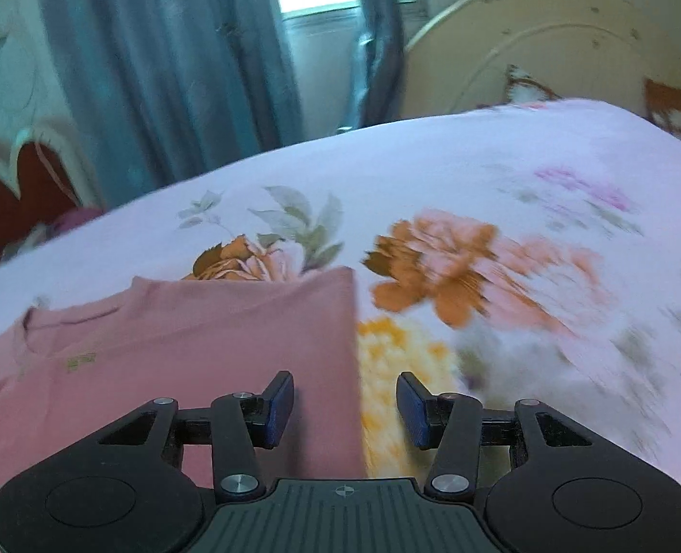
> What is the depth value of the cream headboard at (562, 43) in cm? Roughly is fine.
98
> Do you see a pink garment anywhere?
Yep
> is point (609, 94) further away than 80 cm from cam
Yep
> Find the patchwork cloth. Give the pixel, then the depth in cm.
Not found
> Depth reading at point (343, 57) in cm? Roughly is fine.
110
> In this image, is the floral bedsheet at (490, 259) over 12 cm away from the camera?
Yep
